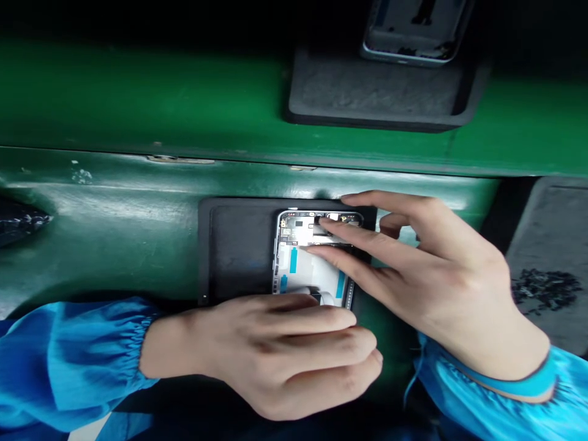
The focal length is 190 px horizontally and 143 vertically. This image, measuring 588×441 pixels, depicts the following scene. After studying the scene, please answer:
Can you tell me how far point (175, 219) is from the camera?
168mm

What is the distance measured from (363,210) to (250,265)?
12.4cm

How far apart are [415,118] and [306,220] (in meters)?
0.148

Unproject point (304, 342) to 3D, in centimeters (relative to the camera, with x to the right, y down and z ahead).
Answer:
(0.4, 9.4, 11.8)

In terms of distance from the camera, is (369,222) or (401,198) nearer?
(401,198)

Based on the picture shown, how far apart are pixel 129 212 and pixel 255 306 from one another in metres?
0.163

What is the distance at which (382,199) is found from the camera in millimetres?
148

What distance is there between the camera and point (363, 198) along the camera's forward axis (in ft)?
0.509

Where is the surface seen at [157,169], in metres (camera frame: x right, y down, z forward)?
(-0.125, -0.063, 0.150)

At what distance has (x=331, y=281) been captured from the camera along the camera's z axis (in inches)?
8.14

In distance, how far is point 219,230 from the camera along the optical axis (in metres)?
0.171

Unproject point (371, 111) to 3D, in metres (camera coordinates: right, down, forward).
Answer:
(0.065, -0.128, 0.188)

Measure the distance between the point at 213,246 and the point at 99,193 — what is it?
0.132 meters

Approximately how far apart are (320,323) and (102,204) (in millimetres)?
226

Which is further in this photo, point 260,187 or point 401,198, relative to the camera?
point 260,187

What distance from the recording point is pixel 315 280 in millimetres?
202

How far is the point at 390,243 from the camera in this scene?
142mm

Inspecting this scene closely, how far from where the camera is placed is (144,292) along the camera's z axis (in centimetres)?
17.5

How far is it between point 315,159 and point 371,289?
15.5cm

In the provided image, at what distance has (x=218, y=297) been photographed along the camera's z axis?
0.611 feet
